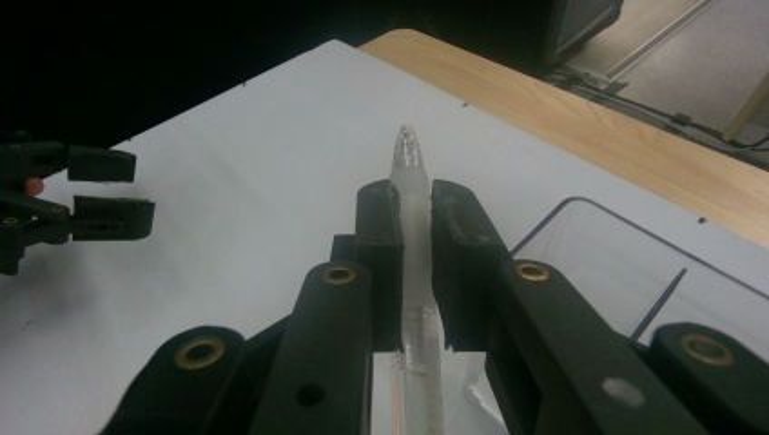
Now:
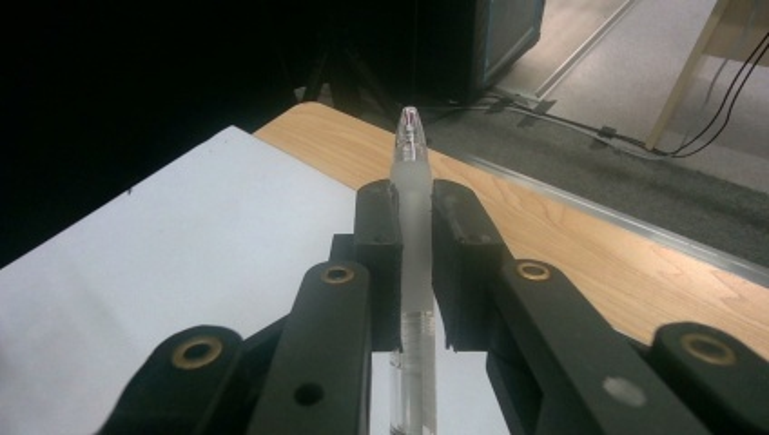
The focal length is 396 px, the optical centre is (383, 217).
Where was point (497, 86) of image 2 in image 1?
[567, 63]
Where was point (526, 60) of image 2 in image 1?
[600, 40]
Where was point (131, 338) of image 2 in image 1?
[253, 193]
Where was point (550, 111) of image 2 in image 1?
[620, 93]
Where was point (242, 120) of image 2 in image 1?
hidden
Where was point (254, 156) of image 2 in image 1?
[358, 64]
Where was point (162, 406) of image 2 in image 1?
on the gripper
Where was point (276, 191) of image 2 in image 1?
[379, 92]
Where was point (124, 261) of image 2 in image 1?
[243, 137]
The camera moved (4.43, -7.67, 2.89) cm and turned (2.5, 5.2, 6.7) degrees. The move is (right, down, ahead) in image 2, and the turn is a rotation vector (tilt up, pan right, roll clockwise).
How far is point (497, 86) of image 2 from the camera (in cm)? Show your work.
Same point in image 1: (567, 63)
Lens distortion: small
Without the rotation = (567, 63) rotated by (-2.5, -5.2, -6.7) degrees = (505, 70)
Shift in y = 70 - 86 = -16 px
Pixels from centre = 70 - 217 = -147 px
Depth = (focal length * move down - pixels from centre * move ahead) / shift = (396 * (-7.67) - (-147) * 2.89) / (-16) = (-3037.32 - (-424.83)) / (-16) = -2612.49 / (-16) = 163.3 cm
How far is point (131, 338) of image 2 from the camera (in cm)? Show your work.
Same point in image 1: (253, 193)
Lens distortion: small
Without the rotation = (253, 193) rotated by (-2.5, -5.2, -6.7) degrees = (211, 228)
Shift in y = 228 - 338 = -110 px
Pixels from centre = 228 - 217 = 11 px
Depth = (focal length * move down - pixels from centre * move ahead) / shift = (396 * (-7.67) - 11 * 2.89) / (-110) = (-3037.32 - 31.79) / (-110) = -3069.11 / (-110) = 27.9 cm
